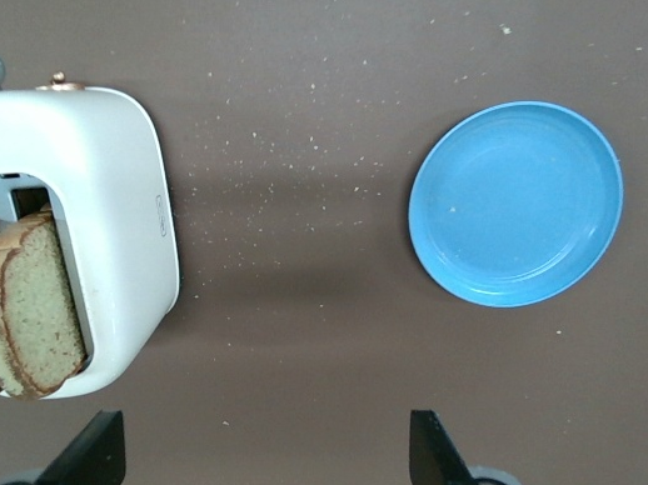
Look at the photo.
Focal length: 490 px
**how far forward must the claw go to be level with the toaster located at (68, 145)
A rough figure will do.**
15 cm

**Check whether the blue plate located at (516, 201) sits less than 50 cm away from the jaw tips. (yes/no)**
Yes

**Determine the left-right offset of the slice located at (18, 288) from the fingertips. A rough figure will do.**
15 cm to the left

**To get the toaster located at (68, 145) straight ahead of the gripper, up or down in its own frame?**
Up

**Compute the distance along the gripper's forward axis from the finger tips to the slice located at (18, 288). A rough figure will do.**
12 cm

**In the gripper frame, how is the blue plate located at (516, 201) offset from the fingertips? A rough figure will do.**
22 cm to the right, 7 cm up, 31 cm forward

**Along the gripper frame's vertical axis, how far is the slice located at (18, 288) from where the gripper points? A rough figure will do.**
2 cm up

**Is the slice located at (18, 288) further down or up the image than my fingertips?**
Up

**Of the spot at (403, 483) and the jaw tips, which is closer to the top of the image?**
The jaw tips

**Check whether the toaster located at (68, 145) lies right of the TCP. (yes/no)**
No

